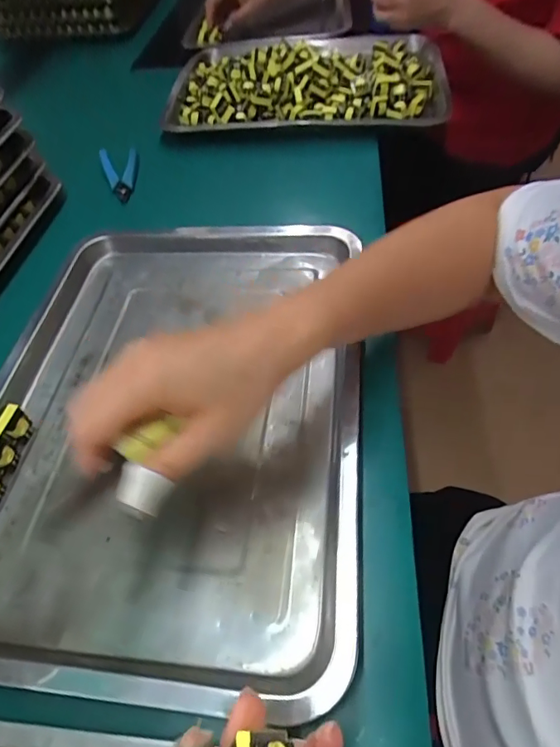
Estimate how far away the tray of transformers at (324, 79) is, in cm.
65.1
